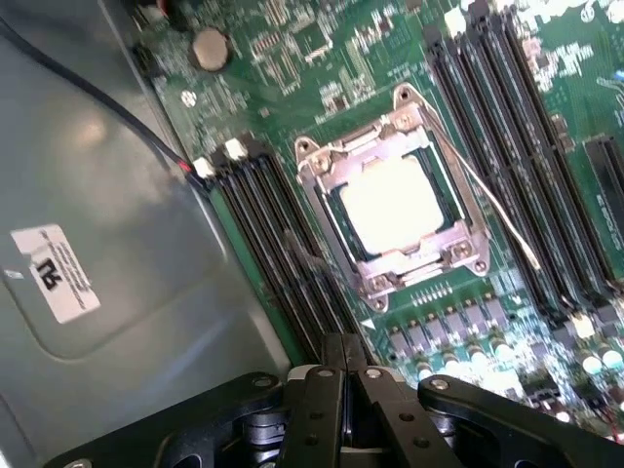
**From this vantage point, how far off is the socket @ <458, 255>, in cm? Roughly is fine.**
roughly 19 cm

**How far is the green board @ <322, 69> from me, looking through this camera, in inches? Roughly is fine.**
roughly 8 in

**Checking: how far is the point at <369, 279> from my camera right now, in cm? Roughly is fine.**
roughly 20 cm

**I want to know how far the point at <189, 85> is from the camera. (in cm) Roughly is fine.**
roughly 21 cm

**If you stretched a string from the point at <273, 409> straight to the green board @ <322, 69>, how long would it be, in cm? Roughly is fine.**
roughly 16 cm

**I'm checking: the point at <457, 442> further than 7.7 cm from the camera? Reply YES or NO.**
YES

